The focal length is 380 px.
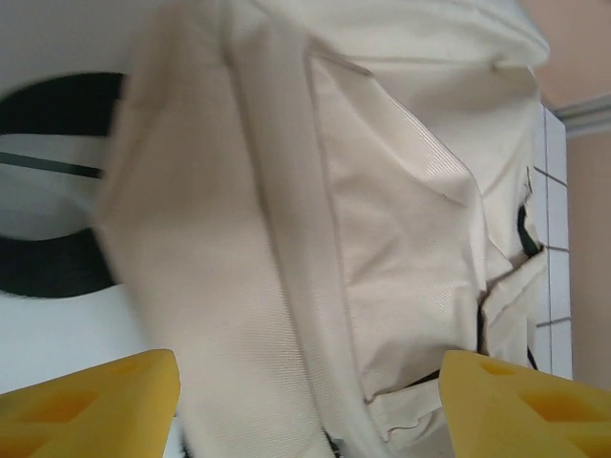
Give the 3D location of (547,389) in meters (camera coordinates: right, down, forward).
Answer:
(0.046, 0.030, 0.071)

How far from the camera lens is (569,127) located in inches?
23.82

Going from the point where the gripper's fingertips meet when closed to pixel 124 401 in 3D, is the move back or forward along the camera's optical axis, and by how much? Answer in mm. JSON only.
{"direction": "back", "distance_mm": 24}

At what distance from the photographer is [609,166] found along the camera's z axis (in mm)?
580

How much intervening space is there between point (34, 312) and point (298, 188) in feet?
0.34

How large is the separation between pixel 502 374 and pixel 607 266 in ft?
2.12

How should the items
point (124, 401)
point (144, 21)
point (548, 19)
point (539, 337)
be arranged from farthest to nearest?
point (539, 337)
point (548, 19)
point (144, 21)
point (124, 401)

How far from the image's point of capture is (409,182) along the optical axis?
17.0cm

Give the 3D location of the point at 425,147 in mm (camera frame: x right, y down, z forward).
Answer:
(54, -37, 167)

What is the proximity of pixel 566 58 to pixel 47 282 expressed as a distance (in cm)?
58.1

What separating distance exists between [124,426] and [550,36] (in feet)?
1.75

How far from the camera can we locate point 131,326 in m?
0.15

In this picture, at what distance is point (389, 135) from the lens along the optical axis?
0.16 metres

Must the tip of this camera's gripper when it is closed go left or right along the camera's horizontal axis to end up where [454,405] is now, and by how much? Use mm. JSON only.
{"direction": "right", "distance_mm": 34}

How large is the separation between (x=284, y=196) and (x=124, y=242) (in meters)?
0.06

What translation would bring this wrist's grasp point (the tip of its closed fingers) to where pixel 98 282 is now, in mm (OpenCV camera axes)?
(-80, -14, 50)

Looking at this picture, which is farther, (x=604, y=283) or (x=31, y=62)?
(x=604, y=283)

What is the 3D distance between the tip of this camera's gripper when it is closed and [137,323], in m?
0.09

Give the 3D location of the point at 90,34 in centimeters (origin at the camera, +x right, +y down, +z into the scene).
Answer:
(-8.4, -7.8, 14.8)

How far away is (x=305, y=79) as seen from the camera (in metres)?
0.14

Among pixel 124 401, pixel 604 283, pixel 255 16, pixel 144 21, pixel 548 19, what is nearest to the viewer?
pixel 124 401

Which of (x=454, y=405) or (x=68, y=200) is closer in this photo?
(x=454, y=405)

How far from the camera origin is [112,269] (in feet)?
0.48

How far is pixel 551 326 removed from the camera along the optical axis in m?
0.50

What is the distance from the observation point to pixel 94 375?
0.252ft

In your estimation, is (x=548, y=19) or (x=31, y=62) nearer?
(x=31, y=62)

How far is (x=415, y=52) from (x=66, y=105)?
162 millimetres
